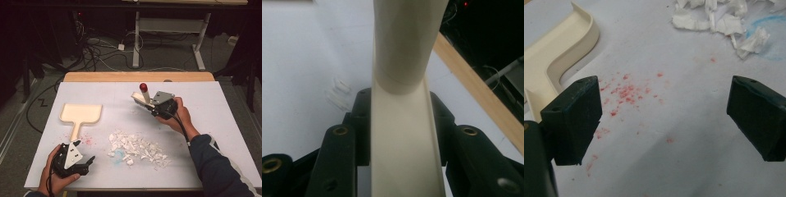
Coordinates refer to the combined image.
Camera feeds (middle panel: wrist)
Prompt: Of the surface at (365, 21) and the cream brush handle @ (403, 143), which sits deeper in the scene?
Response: The surface at (365, 21) is further.

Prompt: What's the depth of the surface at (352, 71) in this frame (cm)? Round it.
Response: It's about 20 centimetres away.

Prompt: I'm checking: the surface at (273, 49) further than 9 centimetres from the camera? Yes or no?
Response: yes

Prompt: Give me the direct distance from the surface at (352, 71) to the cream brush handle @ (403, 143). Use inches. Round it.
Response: Roughly 6 inches.

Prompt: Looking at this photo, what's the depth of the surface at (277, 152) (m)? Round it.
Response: I'd say 0.13 metres.

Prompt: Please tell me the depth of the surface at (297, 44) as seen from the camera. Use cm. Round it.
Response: The depth is 19 centimetres.

